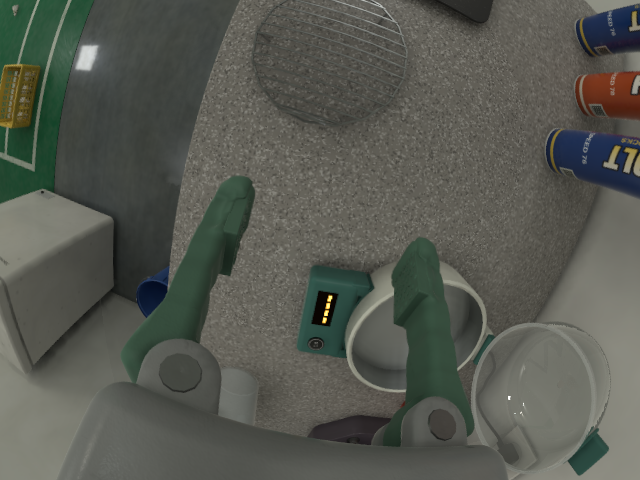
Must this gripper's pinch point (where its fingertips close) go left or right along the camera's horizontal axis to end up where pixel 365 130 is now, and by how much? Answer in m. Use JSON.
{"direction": "right", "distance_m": 0.048}

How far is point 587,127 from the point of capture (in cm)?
28.4

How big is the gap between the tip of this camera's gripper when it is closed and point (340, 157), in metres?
0.202

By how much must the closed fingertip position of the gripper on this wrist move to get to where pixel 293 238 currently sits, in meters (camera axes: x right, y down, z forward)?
(-0.037, 0.001, 0.213)

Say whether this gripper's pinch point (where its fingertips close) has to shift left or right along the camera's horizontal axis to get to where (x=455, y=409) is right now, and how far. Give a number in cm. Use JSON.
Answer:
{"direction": "right", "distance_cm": 3.3}

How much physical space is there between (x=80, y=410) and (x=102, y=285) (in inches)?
28.55

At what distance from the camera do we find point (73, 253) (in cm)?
93.9

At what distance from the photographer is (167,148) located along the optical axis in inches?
45.54

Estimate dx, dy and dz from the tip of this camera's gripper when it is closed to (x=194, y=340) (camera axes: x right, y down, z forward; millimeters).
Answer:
(-36, 28, -73)

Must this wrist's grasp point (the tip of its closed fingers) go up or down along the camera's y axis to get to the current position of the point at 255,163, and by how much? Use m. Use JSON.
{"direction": "up", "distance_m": 0.086}

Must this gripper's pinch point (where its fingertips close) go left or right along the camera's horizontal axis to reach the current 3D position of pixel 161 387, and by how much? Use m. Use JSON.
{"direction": "left", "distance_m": 0.036}

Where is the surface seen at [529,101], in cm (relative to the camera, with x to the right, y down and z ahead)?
(28.7, -19.0, 28.0)

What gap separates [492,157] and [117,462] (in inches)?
16.02

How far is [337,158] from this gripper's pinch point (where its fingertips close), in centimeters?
20.1

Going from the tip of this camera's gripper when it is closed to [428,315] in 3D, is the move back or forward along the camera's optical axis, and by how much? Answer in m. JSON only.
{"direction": "back", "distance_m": 0.038}

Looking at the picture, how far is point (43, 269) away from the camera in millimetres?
745

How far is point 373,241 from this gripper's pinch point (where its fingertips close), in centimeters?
22.4

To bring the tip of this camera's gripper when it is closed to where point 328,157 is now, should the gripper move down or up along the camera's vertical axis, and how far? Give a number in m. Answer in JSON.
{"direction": "up", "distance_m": 0.091}

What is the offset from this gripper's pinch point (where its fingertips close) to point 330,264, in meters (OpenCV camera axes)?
(0.009, 0.034, 0.226)

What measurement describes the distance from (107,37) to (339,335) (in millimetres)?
1751
